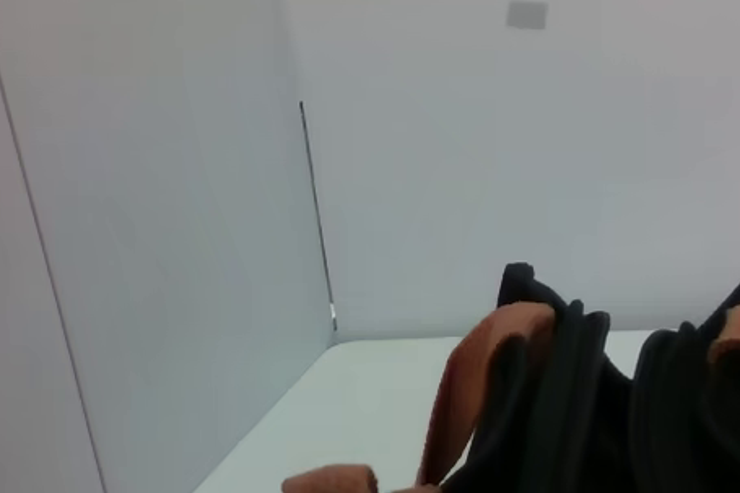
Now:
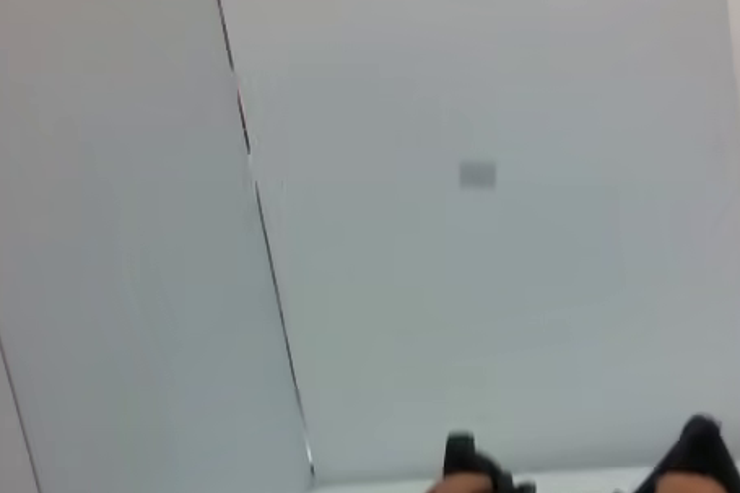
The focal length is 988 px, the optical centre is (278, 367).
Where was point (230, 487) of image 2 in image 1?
[254, 335]
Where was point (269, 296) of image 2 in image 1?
[300, 143]
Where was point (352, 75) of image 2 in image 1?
out of view
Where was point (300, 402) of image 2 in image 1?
[326, 256]
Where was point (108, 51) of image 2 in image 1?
out of view
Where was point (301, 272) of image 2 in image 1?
[335, 118]
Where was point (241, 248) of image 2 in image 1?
[274, 89]
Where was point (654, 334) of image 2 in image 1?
[698, 193]
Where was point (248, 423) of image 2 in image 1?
[274, 273]
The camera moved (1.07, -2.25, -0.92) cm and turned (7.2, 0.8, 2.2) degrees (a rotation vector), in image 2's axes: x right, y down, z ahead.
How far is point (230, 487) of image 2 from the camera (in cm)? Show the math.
Same point in image 1: (254, 335)
Lens distortion: small
With the camera's turn undone = (254, 335) rotated by (-7.2, -0.8, -2.2) degrees = (241, 461)
Parallax in y = 461 - 487 = -26 px
Pixels from centre = 461 - 367 = 94 px
Depth = (focal length · move down - pixels from centre · move ahead) / parallax = (988 · (-2.25) - 94 · (-0.92)) / (-26) = (-2223 - (-86.48)) / (-26) = -2136.52 / (-26) = 82.2 cm
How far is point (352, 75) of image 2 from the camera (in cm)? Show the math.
Same point in image 1: out of view, so can't triangulate
Depth by eye ≈ 83.7 cm
